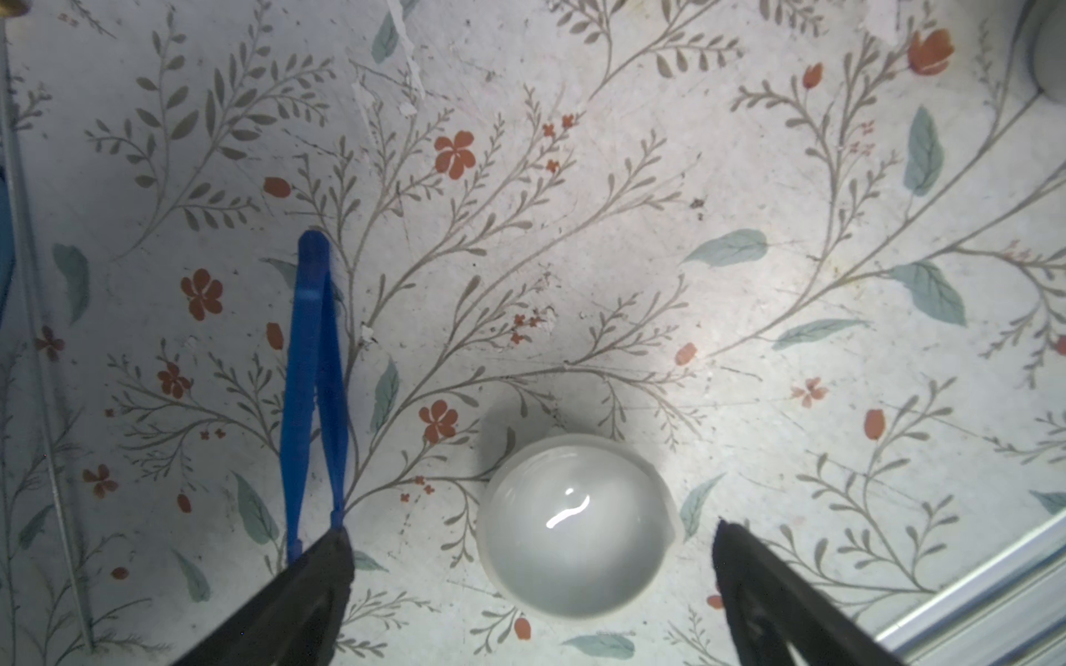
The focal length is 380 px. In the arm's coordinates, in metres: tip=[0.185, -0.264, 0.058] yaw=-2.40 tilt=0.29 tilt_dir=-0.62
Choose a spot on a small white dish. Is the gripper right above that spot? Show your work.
Small white dish: at (576, 528)
Spot straight below the gripper: (538, 453)
Error right in the image ~ 0.014 m
Error up in the image ~ -0.023 m
Image right, in the arm's axes = (cos(yaw), sin(yaw)) = (cos(-2.40), sin(-2.40)) = (-0.737, -0.675)
Image up, in the arm's axes = (-sin(yaw), cos(yaw)) = (0.675, -0.737)
Move = error right * image right + error up * image up = 0.014 * (-0.737, -0.675) + (-0.023) * (0.675, -0.737) = (-0.026, 0.008) m
New position = tip + move = (0.185, -0.264) + (-0.026, 0.008) = (0.159, -0.256) m
Length of the move = sqrt((-0.026)**2 + 0.008**2) = 0.027 m
Lined up (within 0.02 m)? 0.027 >= 0.02, so no
